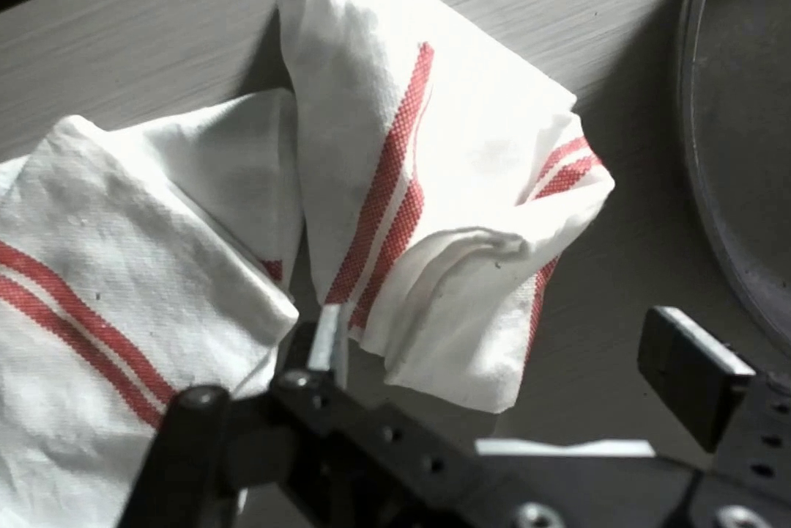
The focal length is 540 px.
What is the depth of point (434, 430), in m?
0.291
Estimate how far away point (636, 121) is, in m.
0.269
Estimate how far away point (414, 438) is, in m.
0.090
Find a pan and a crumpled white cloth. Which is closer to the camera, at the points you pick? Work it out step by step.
Pan: pixel (778, 175), depth: about 27.4 cm
Crumpled white cloth: pixel (427, 213), depth: about 22.3 cm
Depths: 22.3 < 27.4
Closer to the camera: crumpled white cloth
